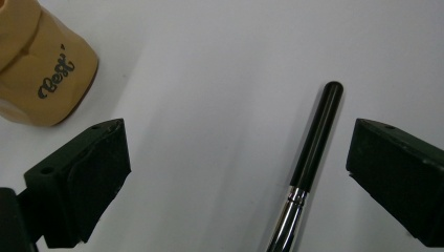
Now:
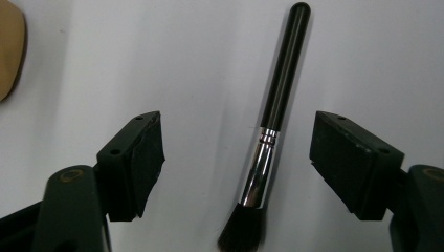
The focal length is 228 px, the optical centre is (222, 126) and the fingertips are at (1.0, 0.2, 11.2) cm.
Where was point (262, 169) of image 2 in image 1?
[288, 230]
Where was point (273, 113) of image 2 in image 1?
[304, 174]
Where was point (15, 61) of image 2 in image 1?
[79, 94]
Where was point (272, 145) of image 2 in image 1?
[301, 206]
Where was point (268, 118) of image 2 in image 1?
[299, 177]
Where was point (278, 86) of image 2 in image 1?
[310, 149]
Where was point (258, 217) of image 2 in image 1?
out of view
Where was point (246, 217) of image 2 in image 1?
out of view
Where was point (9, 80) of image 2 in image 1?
[69, 108]
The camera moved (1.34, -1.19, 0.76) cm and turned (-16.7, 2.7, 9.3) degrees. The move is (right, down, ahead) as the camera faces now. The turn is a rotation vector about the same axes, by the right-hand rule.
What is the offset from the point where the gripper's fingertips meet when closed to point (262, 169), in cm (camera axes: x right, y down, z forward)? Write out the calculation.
Match in image 1: (288, 230)
Lens distortion: small
With the camera's turn undone = (288, 230) rotated by (16.7, -2.7, -9.3) degrees = (281, 147)
Shift in y = 147 - 169 = -22 px
Pixels from centre = 147 - 126 = 21 px
Depth = (focal length * move down - pixels from centre * move ahead) / shift = (228 * (-1.19) - 21 * 0.76) / (-22) = (-271.32 - 15.96) / (-22) = -287.28 / (-22) = 13.1 cm
Right of the camera = (x - centre x) * depth / focal length = (262 - 222) * 13.1 / 228 = 2.3 cm
Down from the camera = (y - centre y) * depth / focal length = (169 - 126) * 13.1 / 228 = 2.5 cm
From the fingertips = (right, down, depth) - fingertips = (2.3, 2.5, 13.1) - (1.0, 0.2, 11.2) = (1.3, 2.3, 1.9) cm
Is that point where the fingertips would close? no
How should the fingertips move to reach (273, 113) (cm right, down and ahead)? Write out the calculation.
Match in image 1: (304, 174)
Lens distortion: small
With the camera's turn undone = (304, 174) rotated by (16.7, -2.7, -9.3) degrees = (292, 94)
Shift in x = 292 - 273 = 19 px
Pixels from centre = 292 - 222 = 70 px
Depth = (focal length * move right - pixels from centre * move ahead) / shift = (228 * 1.34 - 70 * 0.76) / 19 = (305.52 - 53.2) / 19 = 252.32 / 19 = 13.3 cm
Right of the camera = (x - centre x) * depth / focal length = (273 - 222) * 13.3 / 228 = 3.0 cm
Down from the camera = (y - centre y) * depth / focal length = (113 - 126) * 13.3 / 228 = -0.8 cm
From the fingertips = (right, down, depth) - fingertips = (3.0, -0.8, 13.3) - (1.0, 0.2, 11.2) = (2.0, -1.0, 2.1) cm
Is that point where the fingertips would close? no
